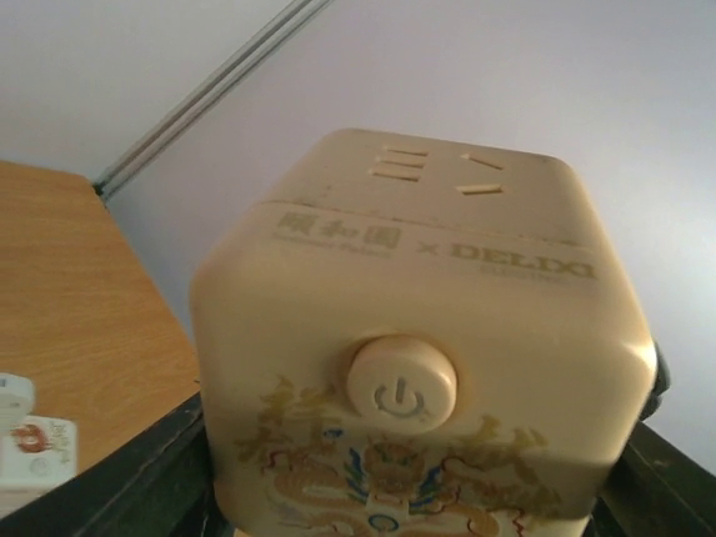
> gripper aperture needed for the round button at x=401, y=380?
Around 1.3cm across.
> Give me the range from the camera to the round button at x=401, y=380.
The depth is 5.8cm.
